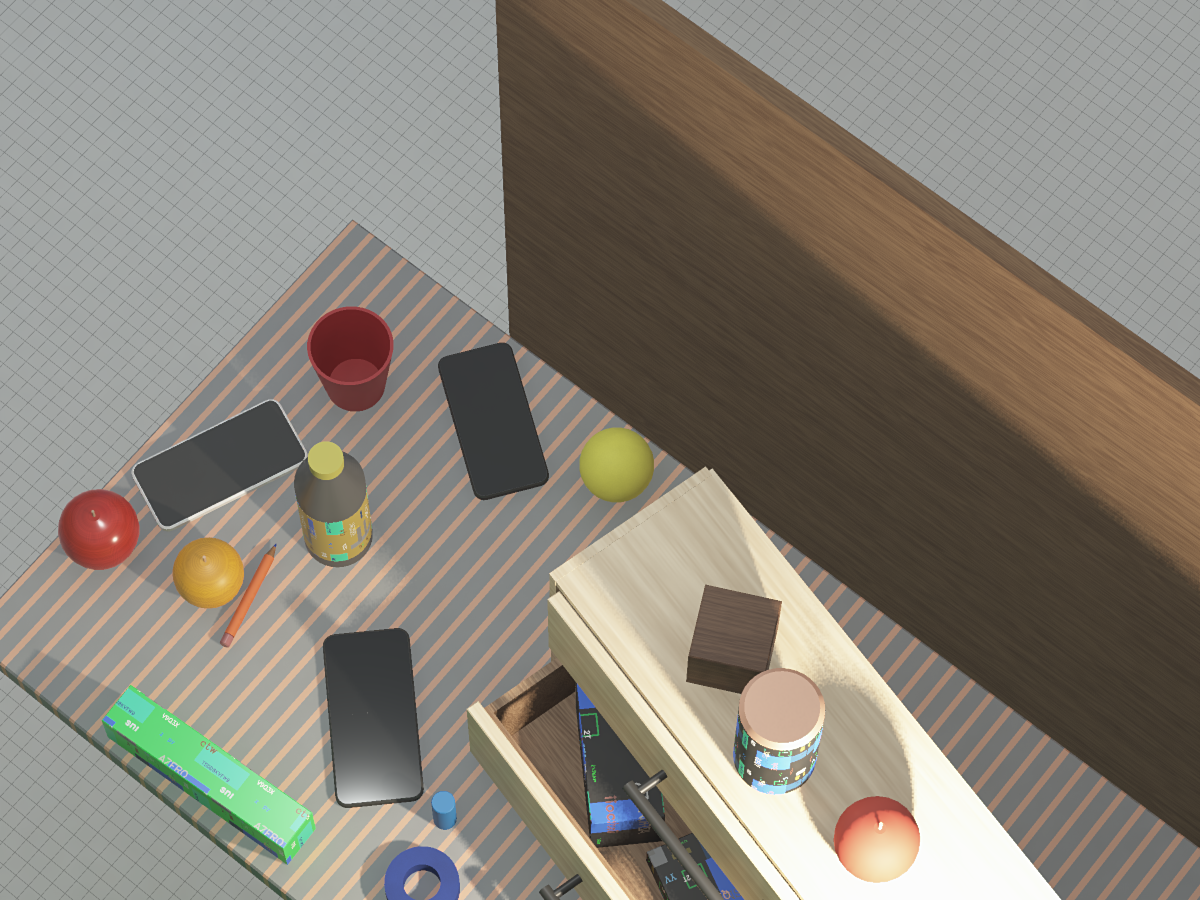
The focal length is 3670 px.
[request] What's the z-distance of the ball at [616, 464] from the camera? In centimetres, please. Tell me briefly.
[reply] Around 322 centimeters.
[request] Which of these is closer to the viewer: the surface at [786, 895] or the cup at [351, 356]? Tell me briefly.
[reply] The closer one is the surface at [786, 895].
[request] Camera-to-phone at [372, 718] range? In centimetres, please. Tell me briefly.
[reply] It's 319 centimeters away.
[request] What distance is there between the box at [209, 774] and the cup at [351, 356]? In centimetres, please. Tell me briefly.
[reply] My estimate is 42 centimeters.
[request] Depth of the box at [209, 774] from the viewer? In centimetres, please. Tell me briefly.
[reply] That's 313 centimeters.
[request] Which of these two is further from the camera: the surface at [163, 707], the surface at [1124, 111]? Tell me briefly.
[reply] The surface at [1124, 111] is farther.
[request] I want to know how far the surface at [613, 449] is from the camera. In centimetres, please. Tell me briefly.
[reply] About 323 centimeters.
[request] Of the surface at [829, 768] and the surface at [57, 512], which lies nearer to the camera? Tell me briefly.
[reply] The nearer one is the surface at [829, 768].
